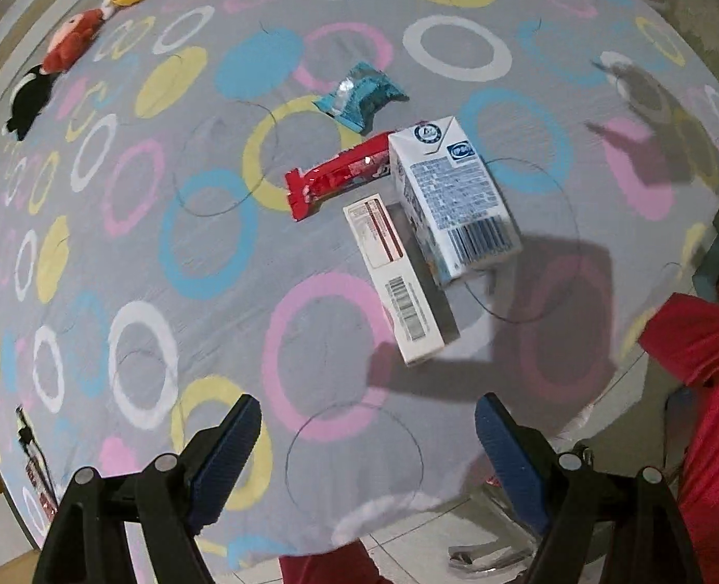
1. What's the camera depth reading for the grey bed at 110,285? Answer in a sentence.
The z-distance from the camera to the grey bed at 110,285 is 0.242 meters.
2. Estimate how far from the lens pixel 455,253 is. Answer in a sentence.
In camera coordinates, pixel 455,253 has a depth of 0.143 meters.
3. Which is closest to the camera between pixel 223,336 and the slim white box at 396,280? Answer in a sentence.
In the comparison between pixel 223,336 and the slim white box at 396,280, the closer to the camera is the slim white box at 396,280.
4. Is the red wrapper at 336,176 more distant from the camera than 0.1 meters? Reply YES or NO.
YES
5. In the actual world, the slim white box at 396,280 is how far from the red wrapper at 336,176? Answer in a sentence.
The distance from the slim white box at 396,280 to the red wrapper at 336,176 is 0.085 meters.
6. From the small teal wrapper at 365,95, how far is the grey bed at 110,285? Answer in a sentence.
The distance from the small teal wrapper at 365,95 to the grey bed at 110,285 is 0.284 meters.
7. Checking: how far is the small teal wrapper at 365,95 from my camera right now? Answer in a sentence.
The z-distance from the camera to the small teal wrapper at 365,95 is 0.209 meters.
